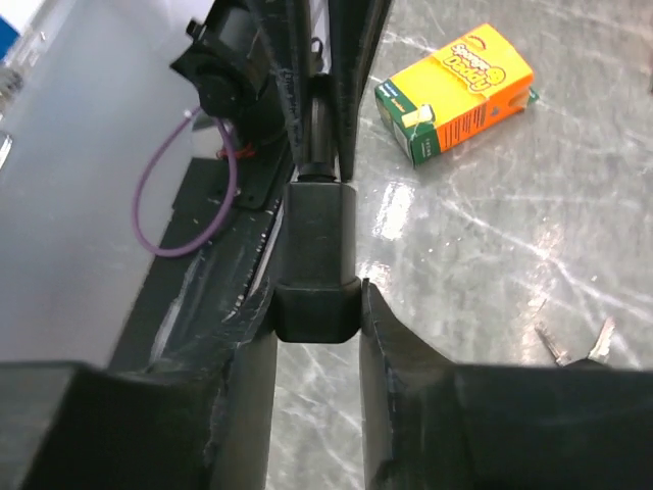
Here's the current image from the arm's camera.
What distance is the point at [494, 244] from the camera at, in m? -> Maybe 0.337 m.
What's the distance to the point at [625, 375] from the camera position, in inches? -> 1.3 in or so.
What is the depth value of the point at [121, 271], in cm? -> It's roughly 43.3 cm from the lens.
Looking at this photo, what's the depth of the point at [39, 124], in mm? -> Close to 569 mm.
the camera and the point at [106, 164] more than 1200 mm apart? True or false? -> False
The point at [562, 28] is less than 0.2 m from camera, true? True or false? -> False
